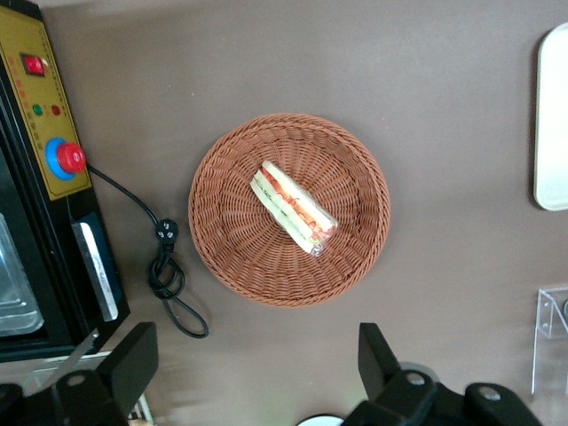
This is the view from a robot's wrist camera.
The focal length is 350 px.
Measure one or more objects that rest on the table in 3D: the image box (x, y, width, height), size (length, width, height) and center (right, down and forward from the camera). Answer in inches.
- black power cord: [87, 164, 122, 175]; [13.4, 3.9, 0.9]; [-8.3, 2.5, 22.8] in

